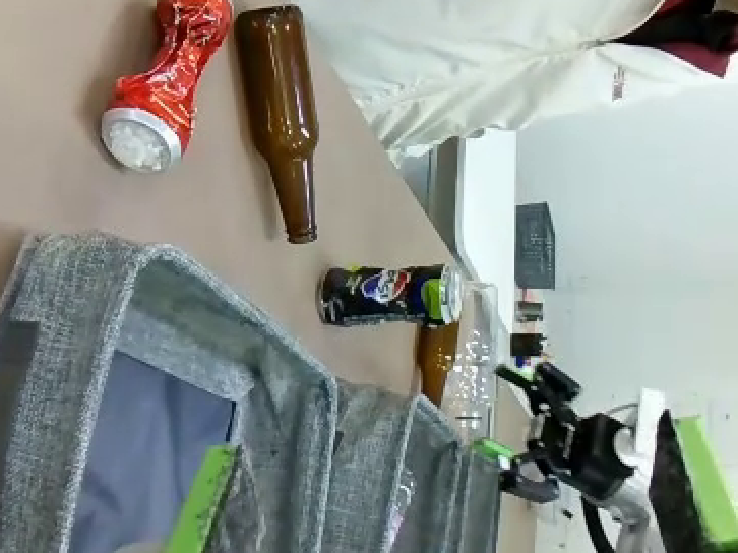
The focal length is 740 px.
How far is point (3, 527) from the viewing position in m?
0.283

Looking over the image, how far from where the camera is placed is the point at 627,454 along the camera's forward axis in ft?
2.339

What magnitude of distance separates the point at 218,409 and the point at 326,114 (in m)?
0.345

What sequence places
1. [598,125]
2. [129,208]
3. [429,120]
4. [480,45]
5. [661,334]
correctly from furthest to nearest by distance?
[661,334]
[598,125]
[429,120]
[480,45]
[129,208]

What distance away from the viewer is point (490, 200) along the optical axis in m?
1.634

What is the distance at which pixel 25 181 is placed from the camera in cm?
35.6

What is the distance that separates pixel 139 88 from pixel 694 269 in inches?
142.89

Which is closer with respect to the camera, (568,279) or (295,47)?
(295,47)

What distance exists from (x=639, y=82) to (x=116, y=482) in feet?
2.495

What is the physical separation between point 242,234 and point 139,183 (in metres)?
0.135

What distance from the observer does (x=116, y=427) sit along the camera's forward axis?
41.4 cm

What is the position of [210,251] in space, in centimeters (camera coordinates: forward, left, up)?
(53.1, 11.6, 1.8)

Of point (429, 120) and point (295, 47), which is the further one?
point (429, 120)

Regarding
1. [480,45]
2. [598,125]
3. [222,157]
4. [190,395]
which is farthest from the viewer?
[598,125]

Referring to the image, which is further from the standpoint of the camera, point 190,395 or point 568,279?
point 568,279

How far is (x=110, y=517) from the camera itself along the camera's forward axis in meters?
0.404

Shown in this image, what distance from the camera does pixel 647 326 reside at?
357.5 cm

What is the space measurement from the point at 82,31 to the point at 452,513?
0.697m

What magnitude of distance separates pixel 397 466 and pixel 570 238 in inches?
124.87

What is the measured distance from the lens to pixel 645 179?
120.41 inches

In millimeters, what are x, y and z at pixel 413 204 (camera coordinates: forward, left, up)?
(1017, -62, 100)

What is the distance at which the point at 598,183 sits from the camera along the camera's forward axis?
3.168 metres

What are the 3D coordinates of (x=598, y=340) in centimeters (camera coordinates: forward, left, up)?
(365.9, -118.1, -33.1)
